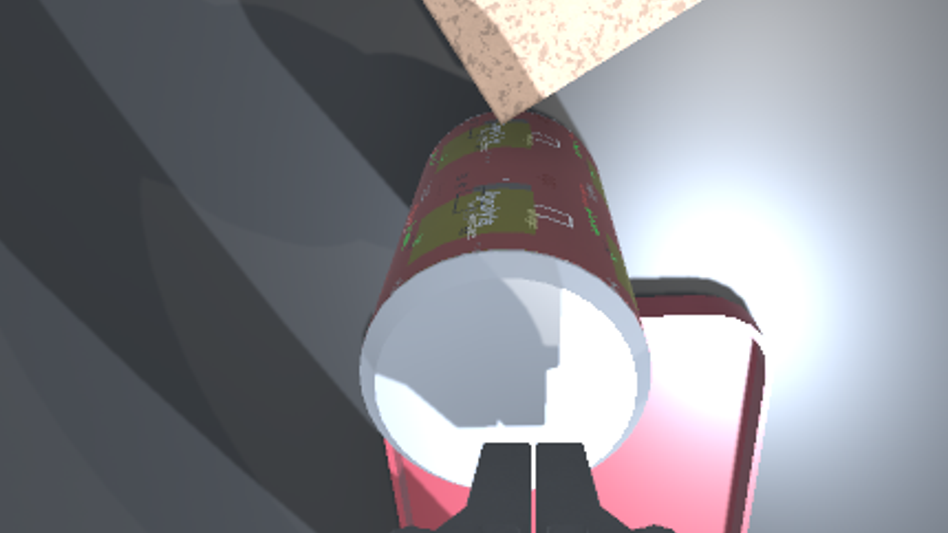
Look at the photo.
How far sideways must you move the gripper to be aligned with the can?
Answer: 0.5 centimeters to the left
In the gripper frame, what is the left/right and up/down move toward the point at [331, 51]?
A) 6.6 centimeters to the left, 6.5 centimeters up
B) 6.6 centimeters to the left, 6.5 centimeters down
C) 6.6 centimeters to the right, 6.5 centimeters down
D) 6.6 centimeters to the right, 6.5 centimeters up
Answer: A)
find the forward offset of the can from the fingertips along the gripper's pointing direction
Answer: 1.6 centimeters
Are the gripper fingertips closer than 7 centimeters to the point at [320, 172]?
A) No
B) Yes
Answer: A)
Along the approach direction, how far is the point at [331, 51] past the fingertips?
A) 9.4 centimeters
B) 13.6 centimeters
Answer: B)
